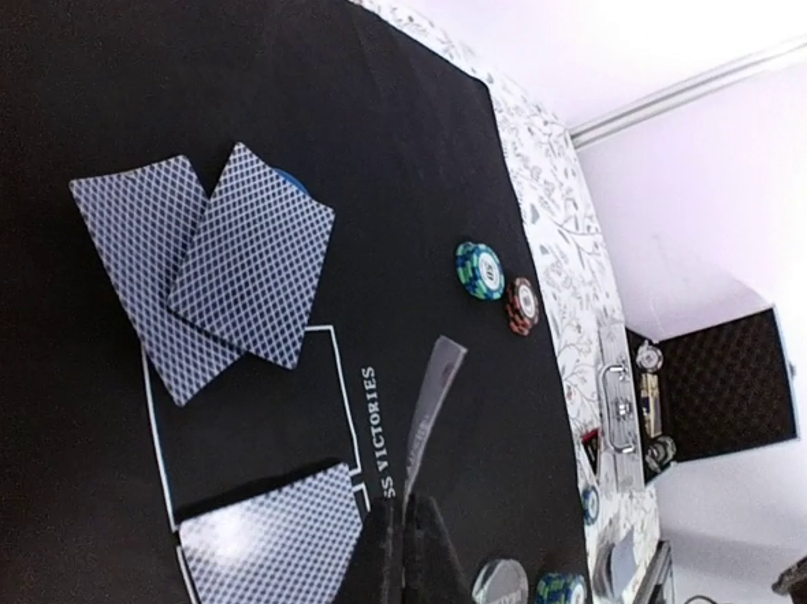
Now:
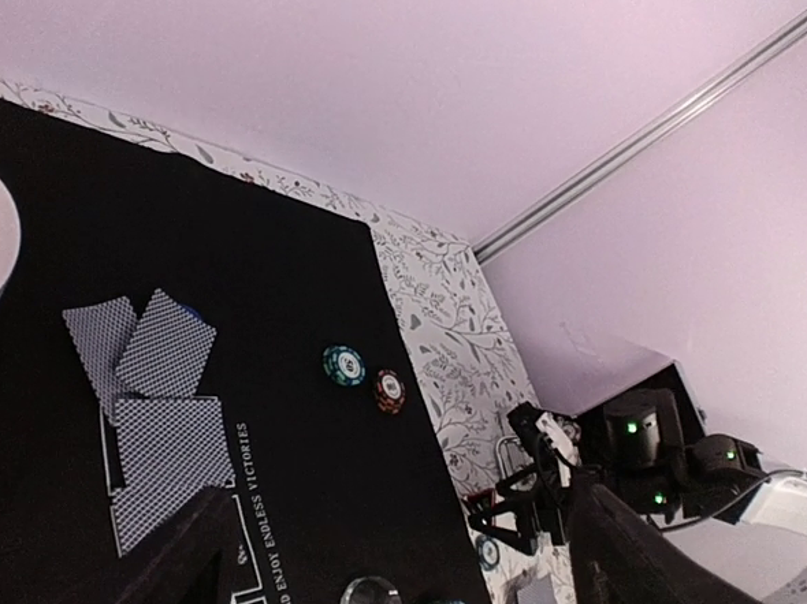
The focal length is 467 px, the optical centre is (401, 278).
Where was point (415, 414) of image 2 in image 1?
[540, 336]
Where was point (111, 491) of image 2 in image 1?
[176, 524]
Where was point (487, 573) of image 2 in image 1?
[588, 528]
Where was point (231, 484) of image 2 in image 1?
[356, 467]
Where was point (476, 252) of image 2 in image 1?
[572, 136]
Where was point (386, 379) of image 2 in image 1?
[522, 290]
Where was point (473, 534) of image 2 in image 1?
[581, 484]
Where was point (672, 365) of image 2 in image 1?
[770, 310]
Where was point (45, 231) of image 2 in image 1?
[47, 41]
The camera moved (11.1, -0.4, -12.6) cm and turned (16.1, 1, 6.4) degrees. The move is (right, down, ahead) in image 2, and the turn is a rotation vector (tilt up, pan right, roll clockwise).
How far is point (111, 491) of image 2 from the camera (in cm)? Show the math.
Same point in image 1: (176, 524)
Lens distortion: too large to triangulate
Depth by eye ~ 23.0 cm
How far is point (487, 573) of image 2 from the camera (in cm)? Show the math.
Same point in image 1: (588, 528)
Lens distortion: too large to triangulate
Depth by eye ~ 43.2 cm
